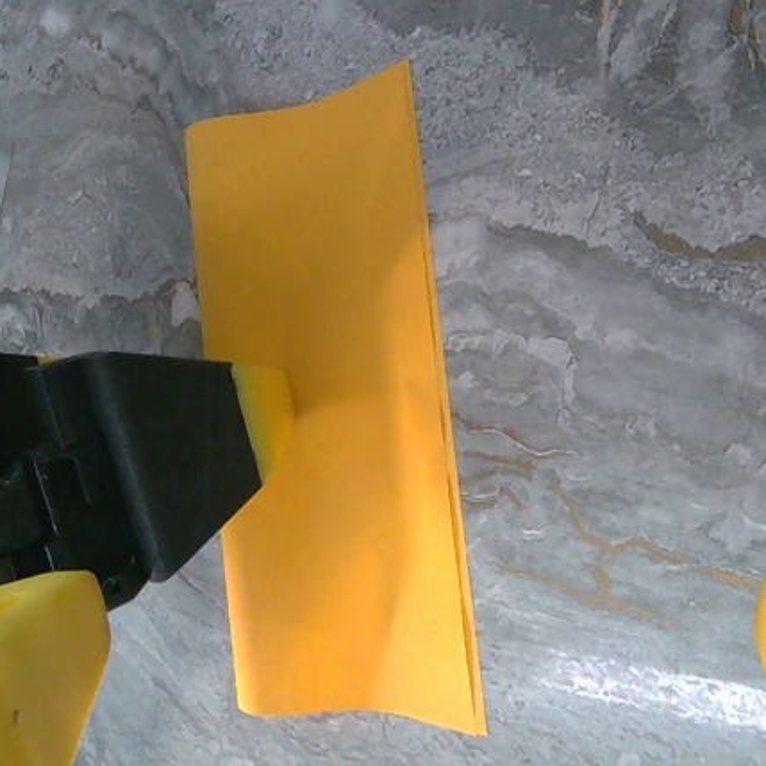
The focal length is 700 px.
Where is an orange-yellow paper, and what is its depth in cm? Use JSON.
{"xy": [345, 556], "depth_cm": 22.8}
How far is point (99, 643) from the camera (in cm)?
9.3
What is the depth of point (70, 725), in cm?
8.6
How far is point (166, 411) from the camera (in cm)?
17.6
